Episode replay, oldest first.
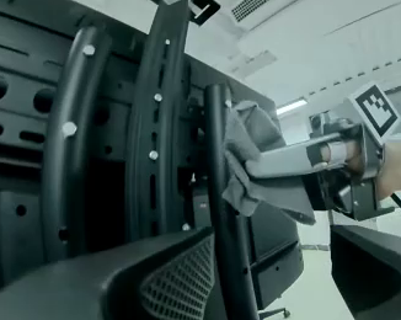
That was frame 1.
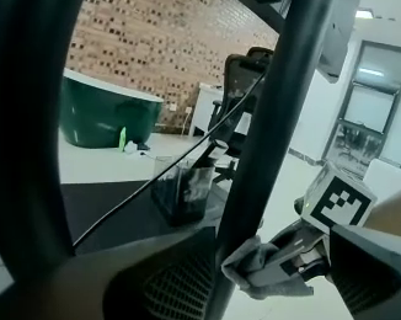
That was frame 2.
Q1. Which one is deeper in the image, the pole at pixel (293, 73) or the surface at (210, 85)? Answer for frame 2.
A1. the surface at (210, 85)

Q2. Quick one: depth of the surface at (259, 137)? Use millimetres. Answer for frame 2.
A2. 188 mm

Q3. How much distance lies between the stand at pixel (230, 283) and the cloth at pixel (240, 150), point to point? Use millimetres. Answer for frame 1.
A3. 227 mm

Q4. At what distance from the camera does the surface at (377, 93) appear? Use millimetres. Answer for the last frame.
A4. 2154 mm

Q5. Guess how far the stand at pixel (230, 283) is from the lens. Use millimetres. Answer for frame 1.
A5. 267 mm

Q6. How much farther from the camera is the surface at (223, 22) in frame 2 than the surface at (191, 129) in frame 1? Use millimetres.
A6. 2115 mm

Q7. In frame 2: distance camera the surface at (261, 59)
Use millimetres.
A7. 1176 mm

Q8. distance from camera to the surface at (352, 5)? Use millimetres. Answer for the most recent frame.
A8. 331 mm

